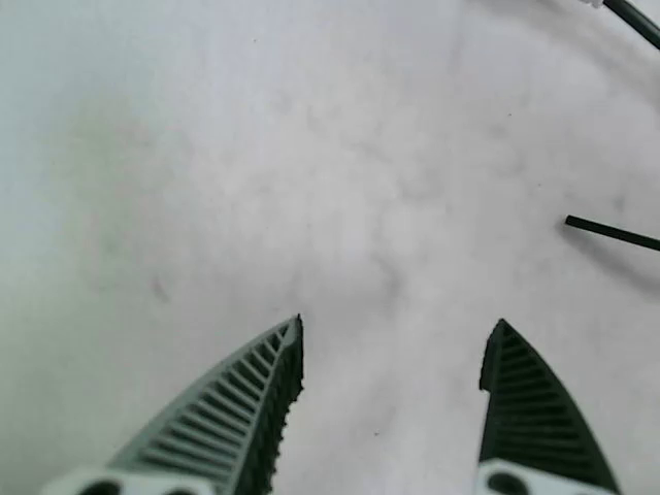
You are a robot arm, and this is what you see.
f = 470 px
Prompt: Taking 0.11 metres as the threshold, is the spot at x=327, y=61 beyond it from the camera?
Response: Yes

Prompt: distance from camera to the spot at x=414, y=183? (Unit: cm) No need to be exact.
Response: It's about 15 centimetres away.

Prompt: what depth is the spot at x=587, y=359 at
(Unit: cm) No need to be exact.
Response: About 14 centimetres.

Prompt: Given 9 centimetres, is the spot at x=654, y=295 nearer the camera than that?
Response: No

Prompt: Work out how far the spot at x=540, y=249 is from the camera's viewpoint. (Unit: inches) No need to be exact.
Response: Depth: 6 inches.

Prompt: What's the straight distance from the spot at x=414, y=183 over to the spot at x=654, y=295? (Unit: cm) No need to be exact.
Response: About 8 centimetres, straight-line.

